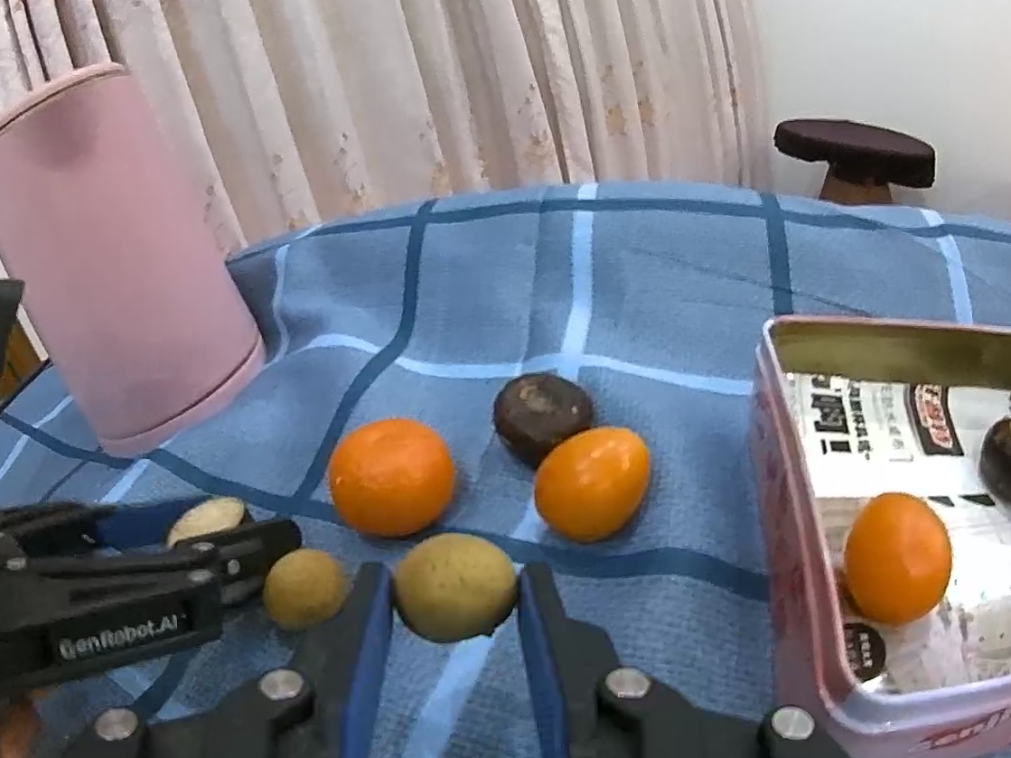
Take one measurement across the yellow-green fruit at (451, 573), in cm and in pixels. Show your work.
Real size ≈ 2.3 cm
Edges: (442, 534), (468, 637)
Apparent size = √((468 - 442)² + (637 - 534)²) = 106 px
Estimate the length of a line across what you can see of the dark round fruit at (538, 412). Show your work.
Real size ≈ 3.7 cm
Edges: (502, 440), (575, 385)
Apparent size = √((575 - 502)² + (440 - 385)²) = 91 px
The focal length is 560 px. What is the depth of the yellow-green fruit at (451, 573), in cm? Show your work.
Depth = focal length · real size / apparent size = 560 · 2.3 / 106 = 12.2 cm
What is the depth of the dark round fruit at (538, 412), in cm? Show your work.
Depth = focal length · real size / apparent size = 560 · 3.7 / 91 = 22.8 cm
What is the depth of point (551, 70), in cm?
116.3
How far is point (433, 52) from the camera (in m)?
1.017
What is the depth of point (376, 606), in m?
0.103
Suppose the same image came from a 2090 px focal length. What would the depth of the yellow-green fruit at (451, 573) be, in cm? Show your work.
Depth = focal length · real size / apparent size = 2090 · 2.3 / 106 = 45.3 cm
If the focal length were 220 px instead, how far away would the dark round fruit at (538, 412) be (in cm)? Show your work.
Depth = focal length · real size / apparent size = 220 · 3.7 / 91 = 8.9 cm
